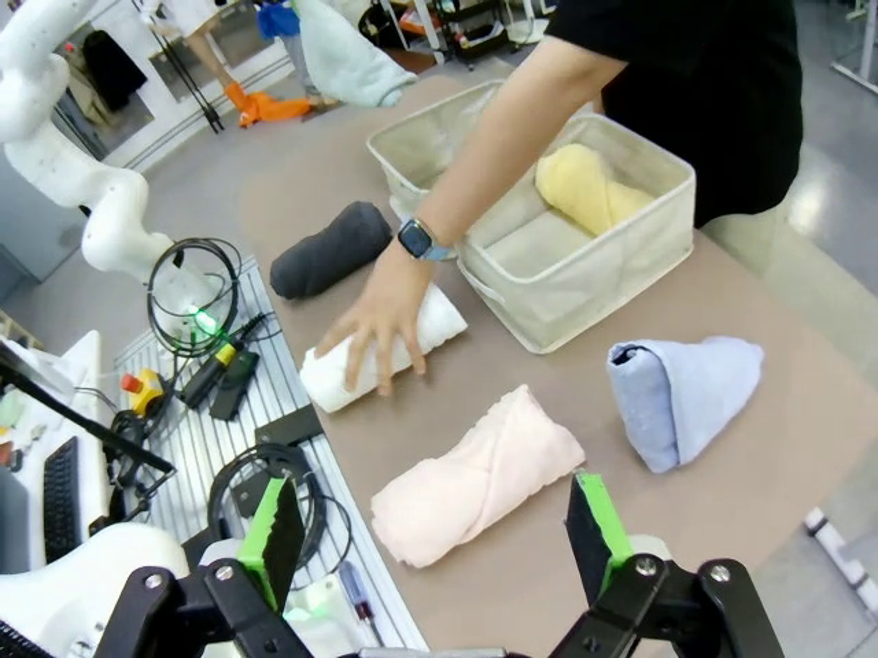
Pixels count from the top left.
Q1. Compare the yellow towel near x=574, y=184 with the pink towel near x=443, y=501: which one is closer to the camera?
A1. The pink towel is in front.

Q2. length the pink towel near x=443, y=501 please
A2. It measures roughly 20.6 cm.

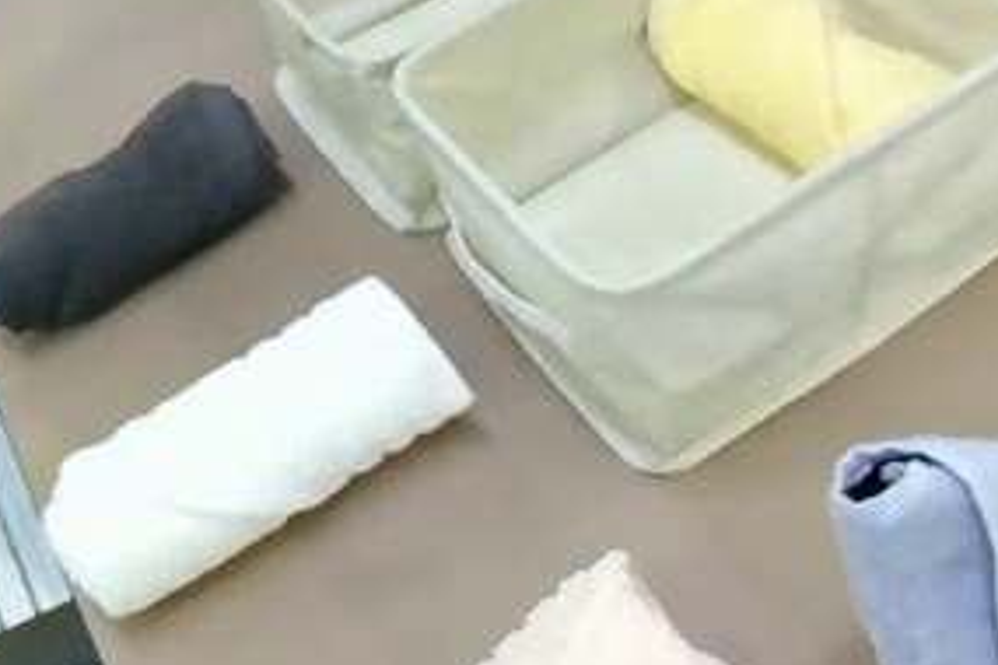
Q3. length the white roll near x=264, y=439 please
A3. It measures roughly 21.4 cm.

